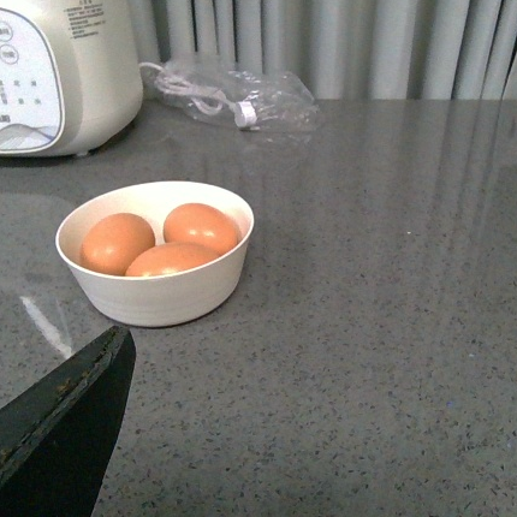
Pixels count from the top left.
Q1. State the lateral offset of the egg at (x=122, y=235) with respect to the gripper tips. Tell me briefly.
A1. That's 10.5cm to the left.

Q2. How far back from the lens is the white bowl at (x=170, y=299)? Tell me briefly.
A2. 25.7cm, roughly.

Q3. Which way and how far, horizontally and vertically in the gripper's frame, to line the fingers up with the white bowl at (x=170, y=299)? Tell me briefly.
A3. It's 6.9cm to the left and 8.9cm down.

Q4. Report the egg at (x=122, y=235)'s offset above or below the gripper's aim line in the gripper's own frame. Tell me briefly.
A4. Go 7.6cm down.

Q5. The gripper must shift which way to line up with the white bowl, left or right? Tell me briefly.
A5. Left, as far as I can tell.

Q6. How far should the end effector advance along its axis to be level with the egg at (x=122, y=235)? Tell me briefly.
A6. 17.4cm in the pointing direction.

